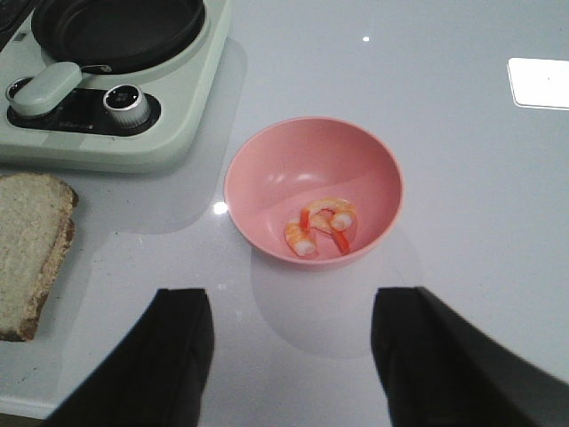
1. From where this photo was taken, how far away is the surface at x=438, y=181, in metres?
Maybe 0.394 metres.
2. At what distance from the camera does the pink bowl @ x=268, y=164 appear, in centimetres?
Around 36.2 centimetres.
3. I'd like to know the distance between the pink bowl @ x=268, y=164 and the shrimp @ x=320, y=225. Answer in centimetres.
Somewhere around 6.7 centimetres.
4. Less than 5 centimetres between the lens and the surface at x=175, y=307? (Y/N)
N
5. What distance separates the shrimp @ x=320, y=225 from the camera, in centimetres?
It's roughly 35.7 centimetres from the lens.
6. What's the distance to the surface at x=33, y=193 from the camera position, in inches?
The camera is 14.3 inches from the surface at x=33, y=193.
